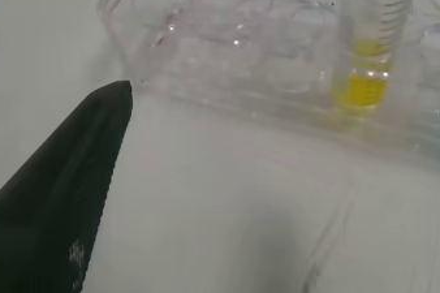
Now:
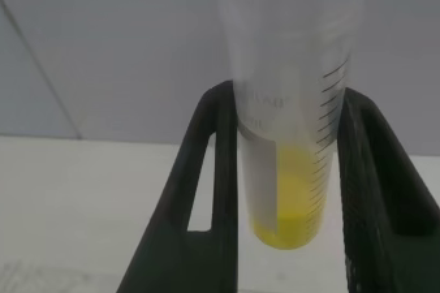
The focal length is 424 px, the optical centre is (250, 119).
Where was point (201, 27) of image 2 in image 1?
out of view
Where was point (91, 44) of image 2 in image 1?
out of view
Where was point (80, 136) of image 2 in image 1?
out of view
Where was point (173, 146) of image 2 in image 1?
out of view
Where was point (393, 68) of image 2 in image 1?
out of view
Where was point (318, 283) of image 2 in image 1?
out of view
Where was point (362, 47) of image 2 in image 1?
out of view
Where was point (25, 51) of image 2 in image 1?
out of view
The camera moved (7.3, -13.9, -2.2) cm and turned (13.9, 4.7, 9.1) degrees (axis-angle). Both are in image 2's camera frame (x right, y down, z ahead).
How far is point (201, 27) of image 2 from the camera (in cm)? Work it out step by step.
In image 1: out of view, so can't triangulate
Depth by eye ≈ 34.5 cm
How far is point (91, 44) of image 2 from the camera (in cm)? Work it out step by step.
In image 1: out of view, so can't triangulate
Depth by eye ≈ 37.5 cm
